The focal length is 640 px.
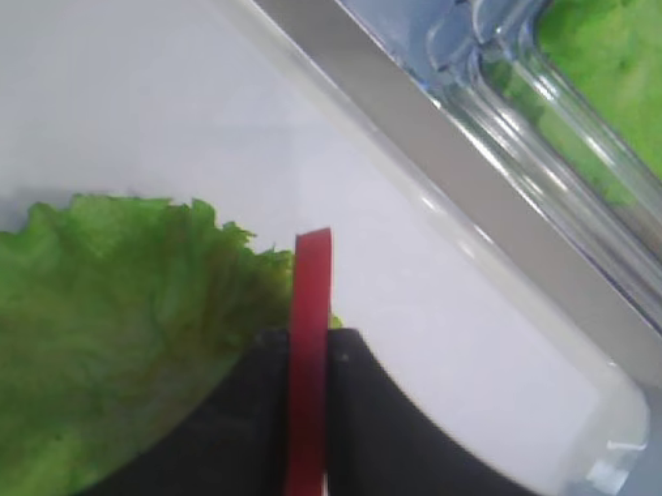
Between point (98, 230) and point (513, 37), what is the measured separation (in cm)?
11.5

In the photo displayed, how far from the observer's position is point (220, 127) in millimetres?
201

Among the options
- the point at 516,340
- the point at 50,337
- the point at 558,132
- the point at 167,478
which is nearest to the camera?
the point at 167,478

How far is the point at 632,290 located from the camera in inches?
8.92

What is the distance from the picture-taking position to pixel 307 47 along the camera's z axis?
8.31 inches

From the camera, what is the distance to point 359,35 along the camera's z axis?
0.650ft

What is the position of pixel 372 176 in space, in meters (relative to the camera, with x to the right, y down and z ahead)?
(0.014, -0.025, 0.221)

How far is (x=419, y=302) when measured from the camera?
0.742 feet

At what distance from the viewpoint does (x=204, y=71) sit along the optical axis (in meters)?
0.200

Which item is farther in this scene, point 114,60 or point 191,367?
point 114,60

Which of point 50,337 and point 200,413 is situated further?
point 50,337

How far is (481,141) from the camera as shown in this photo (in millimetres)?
205

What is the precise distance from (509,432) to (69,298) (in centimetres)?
16.7

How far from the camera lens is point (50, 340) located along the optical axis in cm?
14.0

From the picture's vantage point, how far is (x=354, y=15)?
19.6 centimetres

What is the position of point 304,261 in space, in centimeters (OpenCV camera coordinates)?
(-0.5, 0.3, 12.6)

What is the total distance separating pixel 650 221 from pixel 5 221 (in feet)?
0.606

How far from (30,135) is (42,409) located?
3.28 inches

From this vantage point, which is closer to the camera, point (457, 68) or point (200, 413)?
point (200, 413)

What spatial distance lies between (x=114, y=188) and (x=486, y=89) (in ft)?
0.370

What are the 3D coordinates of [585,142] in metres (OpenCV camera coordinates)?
(0.069, -0.029, 0.177)

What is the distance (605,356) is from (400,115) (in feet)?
0.419

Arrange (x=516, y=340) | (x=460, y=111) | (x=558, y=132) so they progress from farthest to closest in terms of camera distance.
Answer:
(x=516, y=340), (x=460, y=111), (x=558, y=132)
